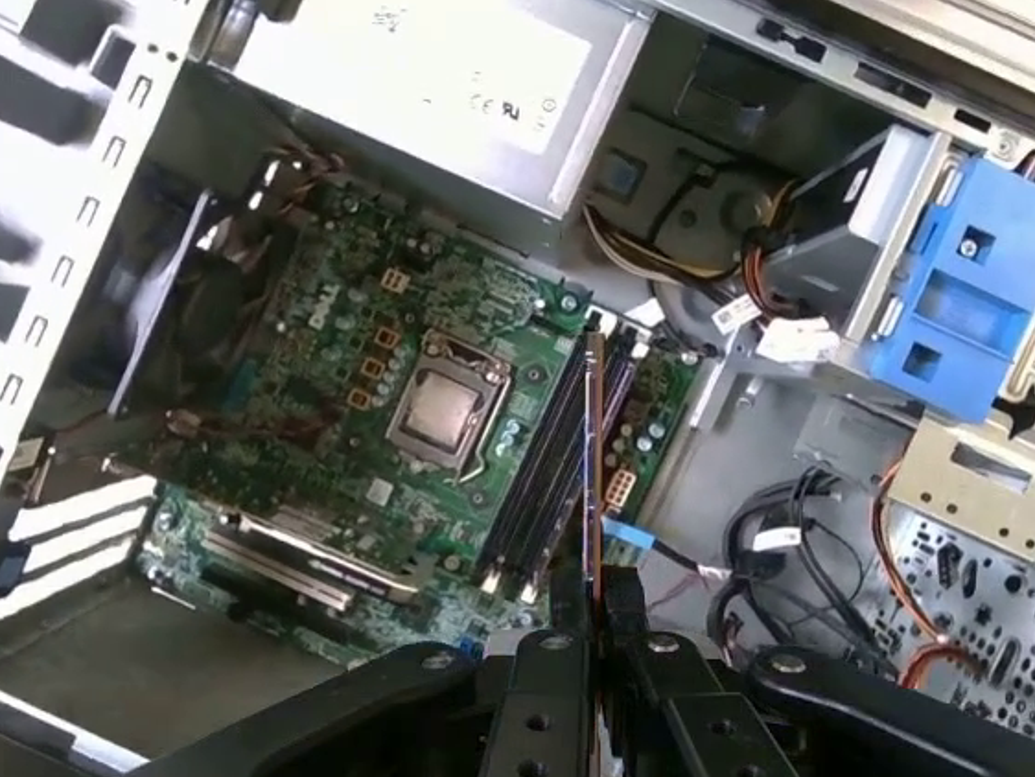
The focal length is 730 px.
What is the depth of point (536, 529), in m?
0.395
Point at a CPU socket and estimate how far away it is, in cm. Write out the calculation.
Position in the image: (457, 383)
Edge pixels: (424, 459), (472, 347)
Apparent span = sqrt((472 - 424)^2 + (459 - 347)^2) = 122 px
True span ≈ 6.6 cm
Distance from the camera = focal length * true span / apparent span = 730 * 6.6 / 122 = 39.5 cm
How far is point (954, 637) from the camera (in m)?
0.336
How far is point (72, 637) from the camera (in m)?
0.337
